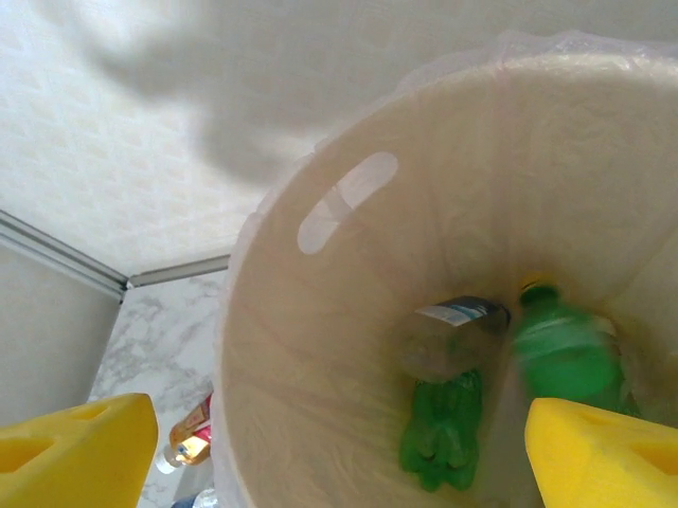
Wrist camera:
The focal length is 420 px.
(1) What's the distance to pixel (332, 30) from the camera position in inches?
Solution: 14.3 inches, roughly.
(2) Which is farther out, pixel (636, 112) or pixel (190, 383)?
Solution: Pixel (190, 383) is farther.
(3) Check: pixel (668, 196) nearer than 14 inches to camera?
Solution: Yes.
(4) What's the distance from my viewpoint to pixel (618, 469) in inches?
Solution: Approximately 2.5 inches.
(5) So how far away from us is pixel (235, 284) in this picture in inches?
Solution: It's roughly 9.3 inches from the lens.
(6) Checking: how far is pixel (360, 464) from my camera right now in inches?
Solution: Somewhere near 10.9 inches.
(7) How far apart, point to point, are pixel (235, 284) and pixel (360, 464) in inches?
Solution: Roughly 5.9 inches in a straight line.
